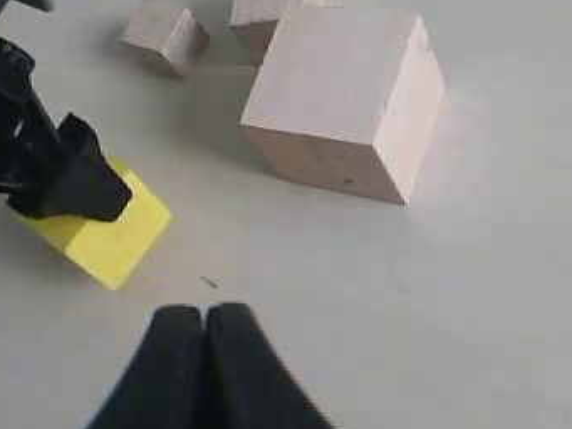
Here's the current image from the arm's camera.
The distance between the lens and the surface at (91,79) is 61.6 centimetres.
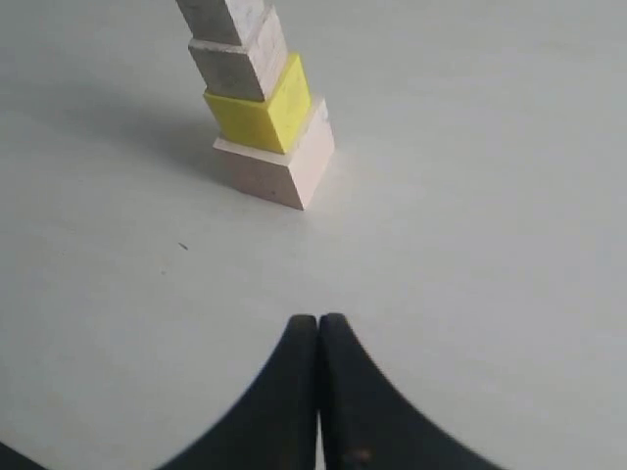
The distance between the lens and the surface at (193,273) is 47.0 centimetres.
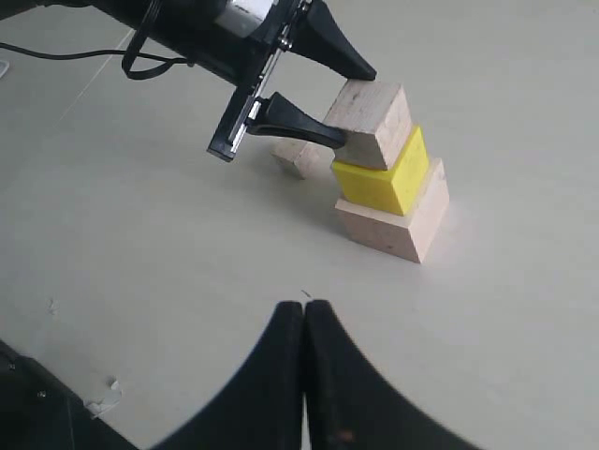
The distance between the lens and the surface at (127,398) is 52.5 centimetres.
